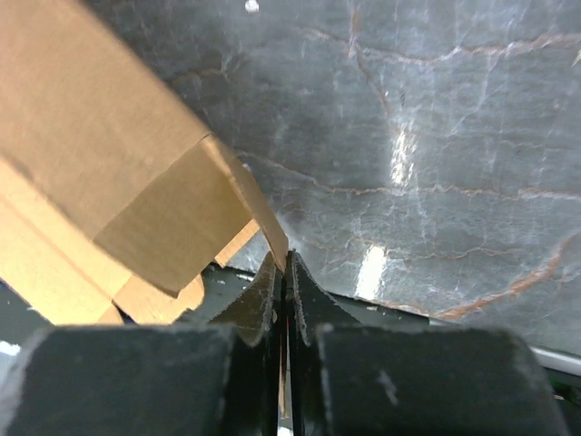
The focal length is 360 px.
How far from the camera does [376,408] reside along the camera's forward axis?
0.03 metres

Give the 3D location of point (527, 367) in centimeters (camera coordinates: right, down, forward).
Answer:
(2.2, 1.3, 3.2)

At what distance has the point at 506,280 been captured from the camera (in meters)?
0.20

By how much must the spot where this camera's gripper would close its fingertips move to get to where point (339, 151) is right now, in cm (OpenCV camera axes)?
(3.0, -5.5, 4.5)

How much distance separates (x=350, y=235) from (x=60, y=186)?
146 millimetres

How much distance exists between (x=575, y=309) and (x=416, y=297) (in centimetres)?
8.4

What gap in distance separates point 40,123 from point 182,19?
0.11 m

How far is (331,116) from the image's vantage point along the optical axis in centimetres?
18.9

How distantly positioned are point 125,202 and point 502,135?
0.574ft

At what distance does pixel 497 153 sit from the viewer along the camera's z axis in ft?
0.59

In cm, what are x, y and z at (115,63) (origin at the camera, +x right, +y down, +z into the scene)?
(-5.9, -5.3, 12.0)

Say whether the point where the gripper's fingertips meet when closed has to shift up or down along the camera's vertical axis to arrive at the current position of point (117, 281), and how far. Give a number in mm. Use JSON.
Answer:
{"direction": "down", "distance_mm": 22}

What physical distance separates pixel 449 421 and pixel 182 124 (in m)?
0.12

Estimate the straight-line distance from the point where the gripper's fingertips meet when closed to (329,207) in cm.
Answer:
6.6

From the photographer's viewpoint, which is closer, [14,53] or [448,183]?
[14,53]

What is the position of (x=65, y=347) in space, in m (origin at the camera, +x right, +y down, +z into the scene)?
(-0.021, 0.012, 0.033)

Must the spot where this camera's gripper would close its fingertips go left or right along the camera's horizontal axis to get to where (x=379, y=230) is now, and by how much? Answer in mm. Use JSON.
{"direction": "right", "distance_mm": 54}

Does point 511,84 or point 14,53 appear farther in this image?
point 511,84

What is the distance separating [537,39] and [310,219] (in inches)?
5.48

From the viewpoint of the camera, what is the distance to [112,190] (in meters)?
0.11

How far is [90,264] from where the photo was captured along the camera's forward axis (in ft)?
0.75

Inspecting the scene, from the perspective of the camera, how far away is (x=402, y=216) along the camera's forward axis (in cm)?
19.8

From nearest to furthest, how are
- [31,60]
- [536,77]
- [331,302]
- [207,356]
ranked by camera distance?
[207,356] < [331,302] < [31,60] < [536,77]

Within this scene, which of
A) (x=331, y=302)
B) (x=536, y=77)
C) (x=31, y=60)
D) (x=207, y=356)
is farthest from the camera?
(x=536, y=77)

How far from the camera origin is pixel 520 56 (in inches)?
6.48

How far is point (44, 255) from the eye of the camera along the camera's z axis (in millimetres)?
228

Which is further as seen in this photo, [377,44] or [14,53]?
[377,44]
